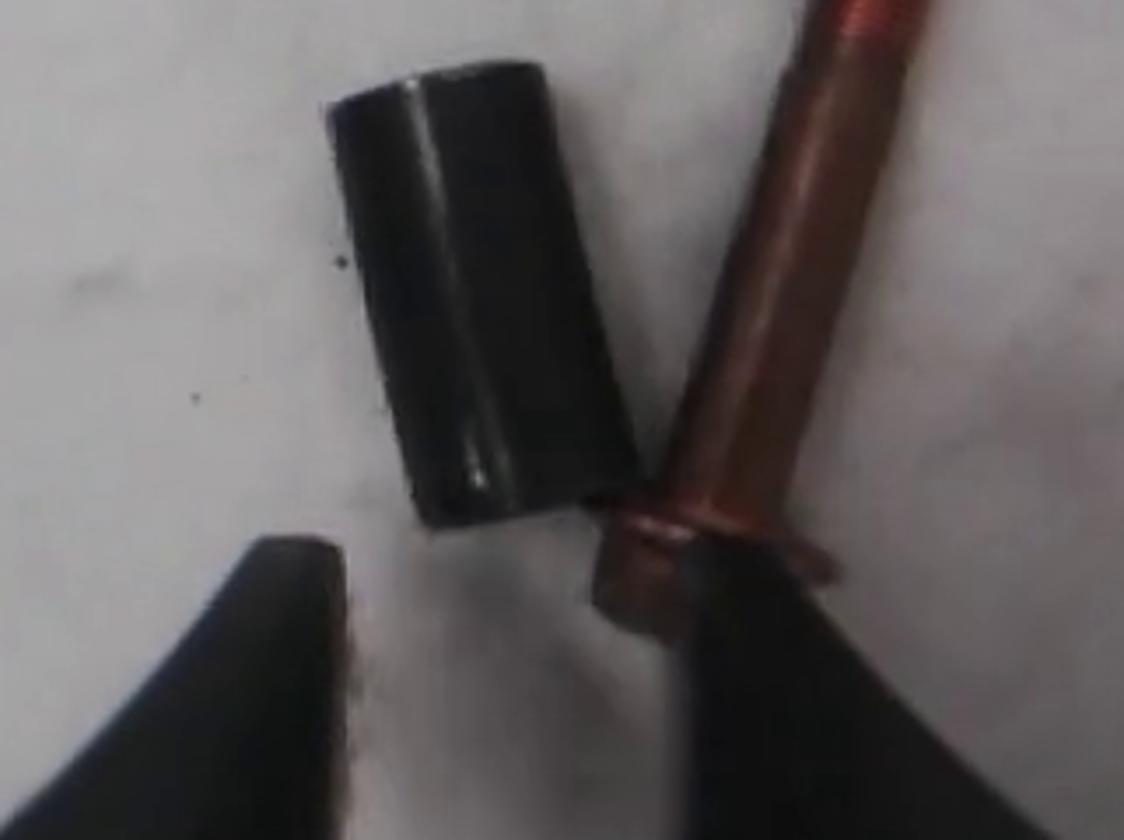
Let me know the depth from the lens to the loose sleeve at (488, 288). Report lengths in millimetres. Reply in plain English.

From the lens, the loose sleeve at (488, 288) is about 126 mm away.

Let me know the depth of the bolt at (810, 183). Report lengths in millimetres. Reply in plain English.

From the lens, the bolt at (810, 183) is about 128 mm away.

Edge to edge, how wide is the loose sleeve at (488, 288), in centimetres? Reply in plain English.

The loose sleeve at (488, 288) is roughly 1.7 cm across.

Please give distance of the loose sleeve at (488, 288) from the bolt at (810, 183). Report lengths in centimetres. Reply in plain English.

In the real scene, the loose sleeve at (488, 288) and the bolt at (810, 183) are separated by 2.5 cm, point to point.

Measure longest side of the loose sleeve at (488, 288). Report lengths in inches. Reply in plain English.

The object referred to as the loose sleeve at (488, 288) is roughly 1.3 in long.

